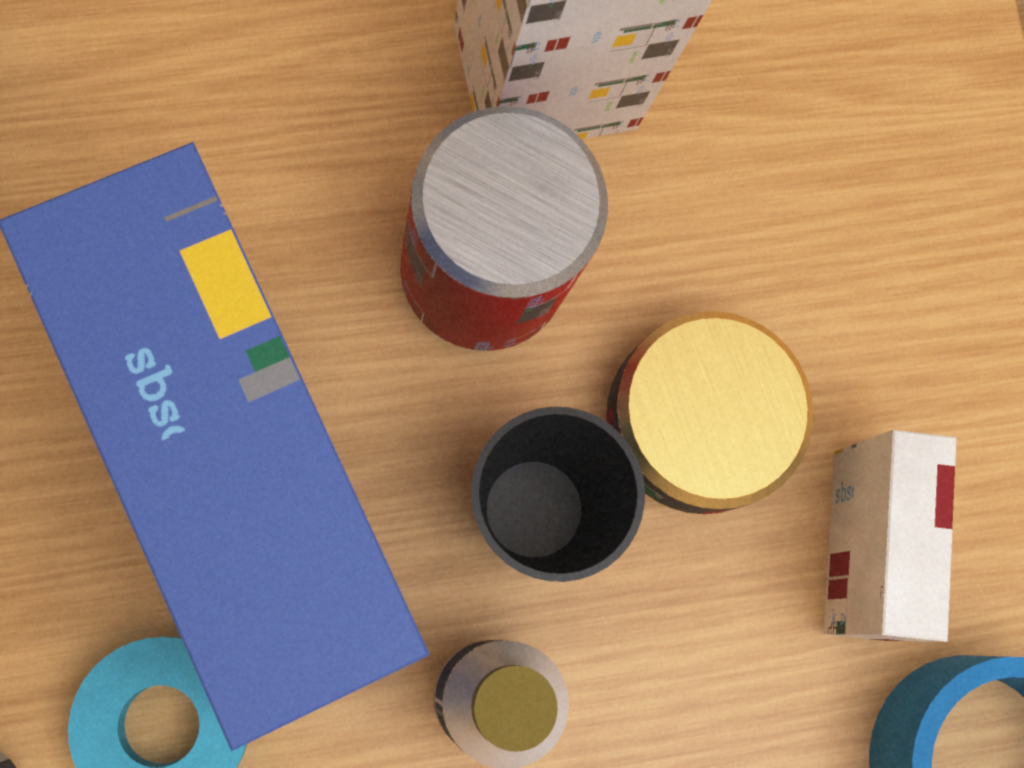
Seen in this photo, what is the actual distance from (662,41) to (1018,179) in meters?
0.22

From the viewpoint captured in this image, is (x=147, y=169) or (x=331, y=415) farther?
(x=331, y=415)

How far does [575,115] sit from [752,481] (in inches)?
6.85

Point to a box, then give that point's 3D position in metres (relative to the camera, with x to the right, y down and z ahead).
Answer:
(213, 444), at (-0.087, 0.018, 0.418)

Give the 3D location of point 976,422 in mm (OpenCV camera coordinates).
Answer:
(212, 18, 652)

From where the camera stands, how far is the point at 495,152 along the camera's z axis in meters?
0.53

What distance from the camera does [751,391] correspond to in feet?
1.99

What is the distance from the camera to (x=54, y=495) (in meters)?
0.60

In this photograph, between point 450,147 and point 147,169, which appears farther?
point 450,147

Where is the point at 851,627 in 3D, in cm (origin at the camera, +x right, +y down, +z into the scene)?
(14.1, 10.1, 59.3)

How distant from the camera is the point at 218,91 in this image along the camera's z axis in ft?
2.09

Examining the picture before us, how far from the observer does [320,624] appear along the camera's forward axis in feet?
1.35

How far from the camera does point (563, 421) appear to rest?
22.13 inches

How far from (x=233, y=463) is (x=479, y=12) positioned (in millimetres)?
251

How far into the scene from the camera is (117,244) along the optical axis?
0.42 meters

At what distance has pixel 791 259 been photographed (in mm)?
655

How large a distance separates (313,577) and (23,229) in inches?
5.27

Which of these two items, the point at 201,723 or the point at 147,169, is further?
the point at 201,723
